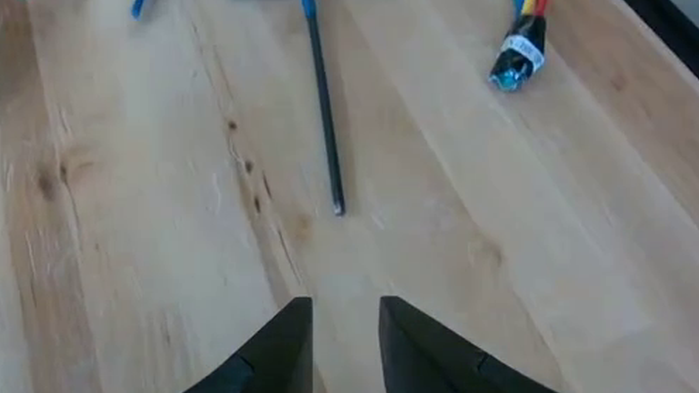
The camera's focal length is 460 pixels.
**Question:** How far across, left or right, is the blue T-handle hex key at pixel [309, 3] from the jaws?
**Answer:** Left: 11 mm

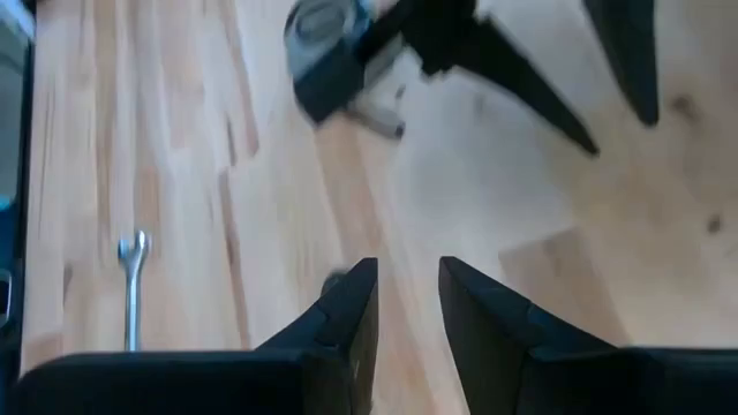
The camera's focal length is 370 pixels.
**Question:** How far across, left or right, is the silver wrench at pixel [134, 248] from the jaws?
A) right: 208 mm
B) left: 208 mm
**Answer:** B

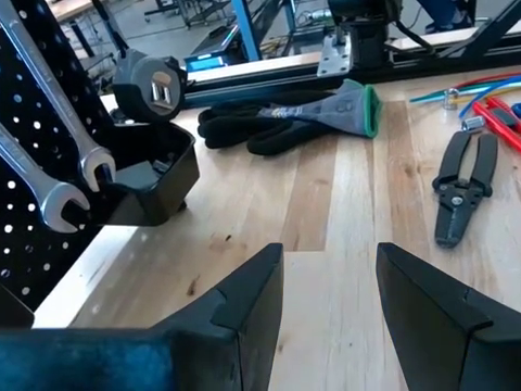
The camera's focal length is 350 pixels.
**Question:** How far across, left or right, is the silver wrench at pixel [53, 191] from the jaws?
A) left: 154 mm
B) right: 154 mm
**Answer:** A

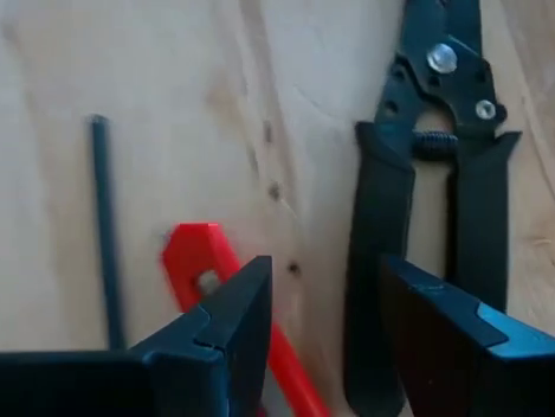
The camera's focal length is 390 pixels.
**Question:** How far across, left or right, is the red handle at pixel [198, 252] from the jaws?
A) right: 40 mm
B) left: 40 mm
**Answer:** B

